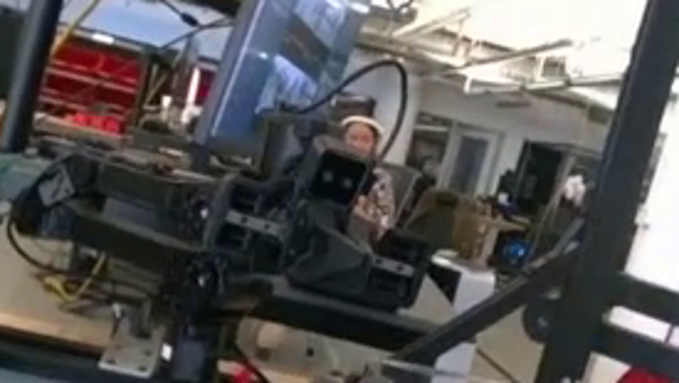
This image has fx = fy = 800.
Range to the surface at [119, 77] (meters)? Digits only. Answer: 4.75
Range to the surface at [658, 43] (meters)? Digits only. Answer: 0.78
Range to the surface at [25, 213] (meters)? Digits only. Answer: 0.85
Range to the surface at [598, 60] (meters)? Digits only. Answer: 5.03
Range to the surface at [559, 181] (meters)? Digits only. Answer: 5.00
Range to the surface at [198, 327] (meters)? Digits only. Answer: 0.74
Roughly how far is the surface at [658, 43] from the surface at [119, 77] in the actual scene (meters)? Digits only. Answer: 4.32
